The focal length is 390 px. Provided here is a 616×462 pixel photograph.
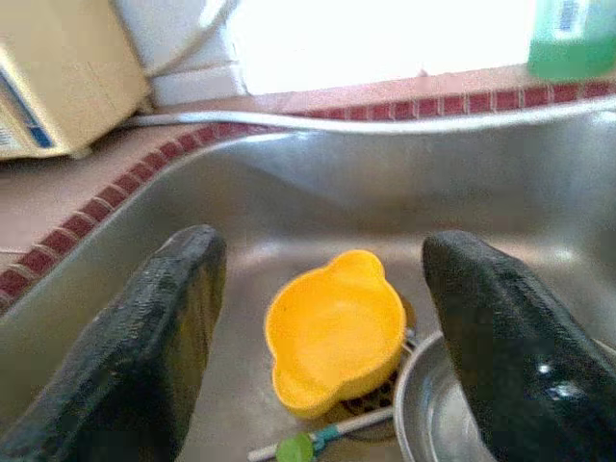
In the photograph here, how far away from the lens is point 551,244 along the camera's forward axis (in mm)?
316

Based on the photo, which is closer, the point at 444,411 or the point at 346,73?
the point at 444,411

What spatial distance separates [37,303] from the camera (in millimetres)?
243

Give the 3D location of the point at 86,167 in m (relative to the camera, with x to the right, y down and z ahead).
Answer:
(-0.203, -0.051, 0.352)

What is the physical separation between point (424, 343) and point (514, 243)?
13.3cm

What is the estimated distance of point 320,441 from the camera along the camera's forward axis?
268 millimetres

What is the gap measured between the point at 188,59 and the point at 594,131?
1.248ft

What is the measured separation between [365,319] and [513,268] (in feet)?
0.714

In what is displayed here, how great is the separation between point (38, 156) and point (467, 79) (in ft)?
1.256

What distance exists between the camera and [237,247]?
0.393 meters

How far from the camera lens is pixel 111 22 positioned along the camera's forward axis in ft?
1.274

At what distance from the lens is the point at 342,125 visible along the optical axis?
1.037 ft

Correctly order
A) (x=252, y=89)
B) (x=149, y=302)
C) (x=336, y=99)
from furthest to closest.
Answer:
(x=252, y=89)
(x=336, y=99)
(x=149, y=302)

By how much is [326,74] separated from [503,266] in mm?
355

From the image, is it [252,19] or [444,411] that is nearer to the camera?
[444,411]

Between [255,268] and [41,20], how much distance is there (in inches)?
10.85

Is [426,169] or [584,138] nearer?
[584,138]

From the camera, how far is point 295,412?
258 mm

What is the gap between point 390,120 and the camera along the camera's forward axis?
1.013 feet

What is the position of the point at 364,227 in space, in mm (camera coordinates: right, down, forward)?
(55, 3, 371)

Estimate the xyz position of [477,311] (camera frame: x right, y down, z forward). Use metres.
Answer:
(0.032, 0.016, 0.071)

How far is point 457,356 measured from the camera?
8.2cm

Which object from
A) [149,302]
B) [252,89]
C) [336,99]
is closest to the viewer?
[149,302]
